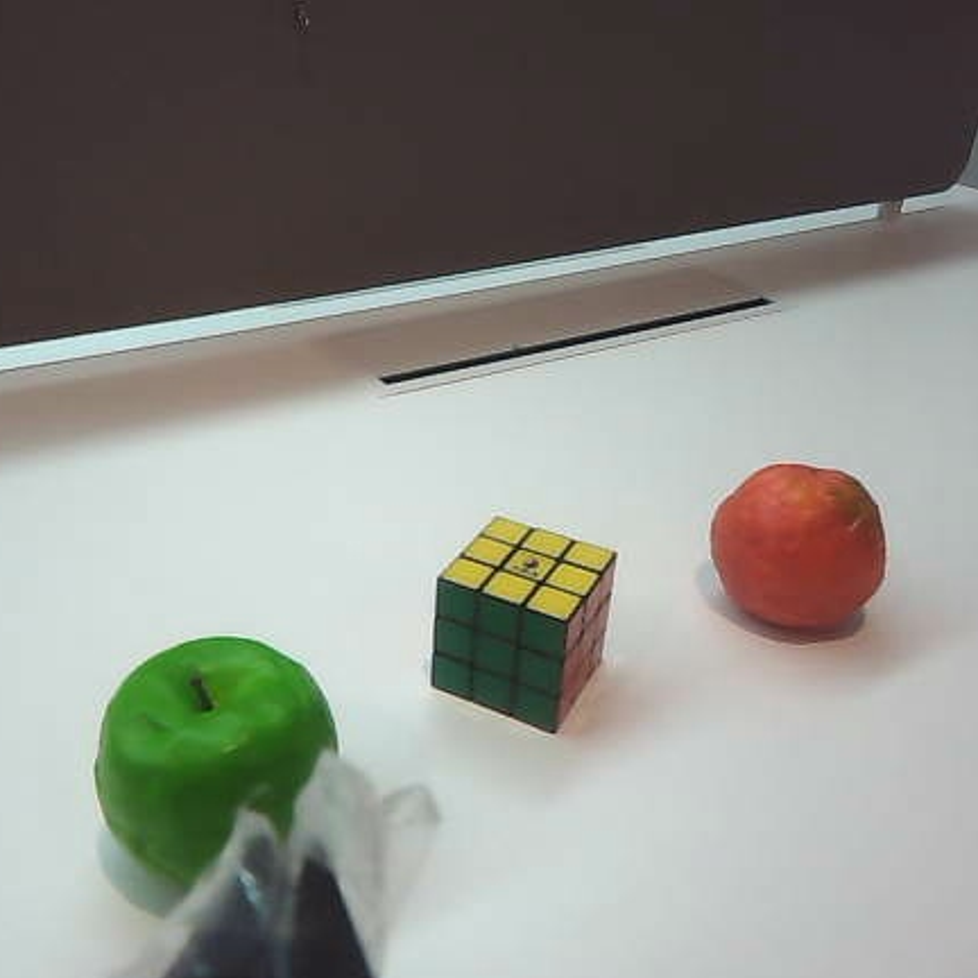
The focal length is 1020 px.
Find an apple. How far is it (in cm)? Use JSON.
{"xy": [216, 730], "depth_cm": 32.0}
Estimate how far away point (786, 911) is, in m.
0.349
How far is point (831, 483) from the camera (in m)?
0.460
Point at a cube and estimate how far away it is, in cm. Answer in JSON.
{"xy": [524, 598], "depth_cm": 40.2}
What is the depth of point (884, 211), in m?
1.094
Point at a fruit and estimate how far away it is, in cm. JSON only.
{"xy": [800, 548], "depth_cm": 44.7}
